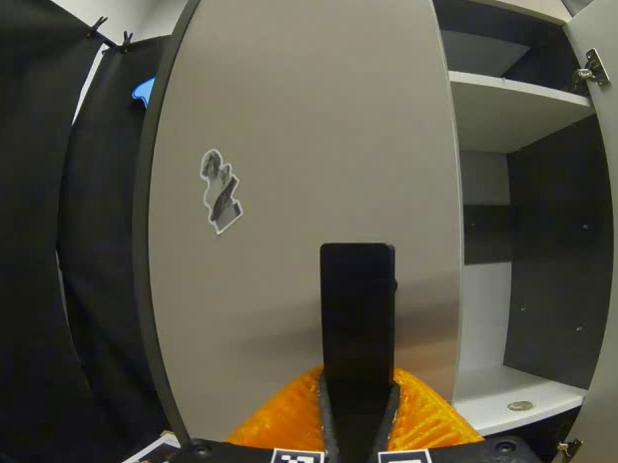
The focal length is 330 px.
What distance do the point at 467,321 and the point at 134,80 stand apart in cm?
103.8

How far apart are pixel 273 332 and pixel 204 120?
0.600ft

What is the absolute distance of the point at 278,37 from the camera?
22.2 centimetres

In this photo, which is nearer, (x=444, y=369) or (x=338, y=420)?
(x=338, y=420)

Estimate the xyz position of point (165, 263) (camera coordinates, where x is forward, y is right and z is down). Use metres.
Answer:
(0.220, -0.108, 0.027)

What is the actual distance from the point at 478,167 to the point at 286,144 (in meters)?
0.429

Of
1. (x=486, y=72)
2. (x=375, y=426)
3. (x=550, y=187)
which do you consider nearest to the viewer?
(x=375, y=426)

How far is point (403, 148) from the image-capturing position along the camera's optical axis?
20.8 cm

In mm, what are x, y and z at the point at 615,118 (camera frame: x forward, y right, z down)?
(203, 324, -144)

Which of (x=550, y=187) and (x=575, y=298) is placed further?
(x=550, y=187)

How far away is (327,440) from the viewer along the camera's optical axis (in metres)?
0.078

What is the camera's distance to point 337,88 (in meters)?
0.215

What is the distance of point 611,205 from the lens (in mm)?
243

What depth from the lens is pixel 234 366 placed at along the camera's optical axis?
21.3 cm

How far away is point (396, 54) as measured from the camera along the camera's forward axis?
212 millimetres

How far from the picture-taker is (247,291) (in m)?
0.214

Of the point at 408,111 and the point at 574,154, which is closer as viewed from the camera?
the point at 408,111

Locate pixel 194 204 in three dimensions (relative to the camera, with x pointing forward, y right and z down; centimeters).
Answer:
(22.0, -8.3, -2.2)

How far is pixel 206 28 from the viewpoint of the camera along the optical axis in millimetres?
228

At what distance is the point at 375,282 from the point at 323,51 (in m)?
0.213

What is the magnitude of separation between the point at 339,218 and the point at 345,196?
0.056 feet

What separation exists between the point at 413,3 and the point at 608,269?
0.398 meters

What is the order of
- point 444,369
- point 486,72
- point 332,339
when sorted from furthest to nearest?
point 486,72 → point 444,369 → point 332,339
